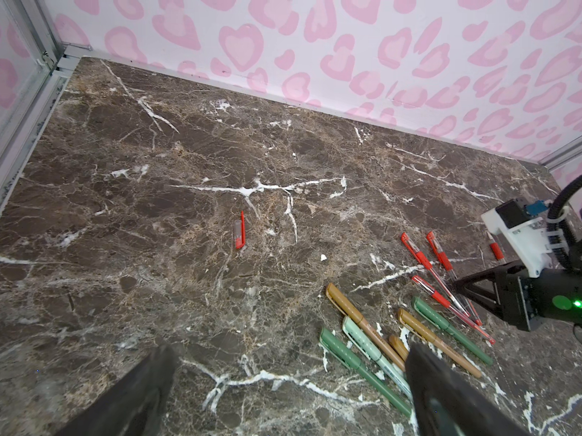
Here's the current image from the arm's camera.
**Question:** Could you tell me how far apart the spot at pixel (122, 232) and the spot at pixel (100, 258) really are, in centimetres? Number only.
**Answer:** 3.3

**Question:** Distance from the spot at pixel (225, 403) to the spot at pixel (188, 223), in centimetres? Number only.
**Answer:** 19.1

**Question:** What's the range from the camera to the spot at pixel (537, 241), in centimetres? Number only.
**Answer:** 29.3

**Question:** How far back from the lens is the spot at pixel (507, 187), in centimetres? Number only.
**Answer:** 58.4

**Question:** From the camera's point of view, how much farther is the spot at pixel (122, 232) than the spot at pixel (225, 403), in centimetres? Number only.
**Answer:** 3.8

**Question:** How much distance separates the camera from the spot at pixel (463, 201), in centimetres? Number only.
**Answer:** 50.9

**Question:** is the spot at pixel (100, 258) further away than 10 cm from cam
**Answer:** yes

